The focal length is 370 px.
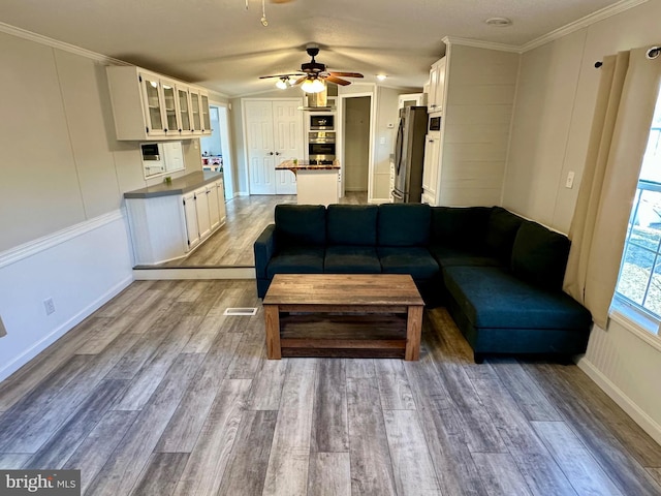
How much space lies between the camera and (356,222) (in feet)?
12.8

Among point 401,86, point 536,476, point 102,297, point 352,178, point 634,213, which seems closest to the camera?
point 536,476

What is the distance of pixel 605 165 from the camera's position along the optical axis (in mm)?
2295

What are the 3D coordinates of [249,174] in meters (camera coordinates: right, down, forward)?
(-1.92, -1.75, 8.77)

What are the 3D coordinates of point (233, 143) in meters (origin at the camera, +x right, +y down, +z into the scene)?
(-2.21, -2.39, 8.45)

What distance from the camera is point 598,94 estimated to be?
2328 millimetres

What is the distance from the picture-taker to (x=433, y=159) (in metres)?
4.20

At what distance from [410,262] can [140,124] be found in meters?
3.09

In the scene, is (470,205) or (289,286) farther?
(470,205)

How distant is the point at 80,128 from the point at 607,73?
407 cm

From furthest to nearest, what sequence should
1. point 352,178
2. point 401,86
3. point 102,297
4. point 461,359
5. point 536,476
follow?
point 352,178 → point 401,86 → point 102,297 → point 461,359 → point 536,476

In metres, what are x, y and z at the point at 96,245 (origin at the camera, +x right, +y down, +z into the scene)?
(-2.23, -0.02, 3.53)

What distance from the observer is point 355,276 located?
3023mm

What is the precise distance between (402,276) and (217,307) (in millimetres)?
1774

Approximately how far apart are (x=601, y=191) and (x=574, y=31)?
4.52 feet

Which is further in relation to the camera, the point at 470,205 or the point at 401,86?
the point at 401,86

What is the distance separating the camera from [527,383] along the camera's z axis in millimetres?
2438

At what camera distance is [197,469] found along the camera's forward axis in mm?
1807

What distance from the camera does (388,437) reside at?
1998 millimetres

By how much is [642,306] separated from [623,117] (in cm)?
112

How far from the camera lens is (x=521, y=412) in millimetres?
2176

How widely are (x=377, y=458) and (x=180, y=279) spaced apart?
3134 mm

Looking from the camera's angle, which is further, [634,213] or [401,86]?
[401,86]
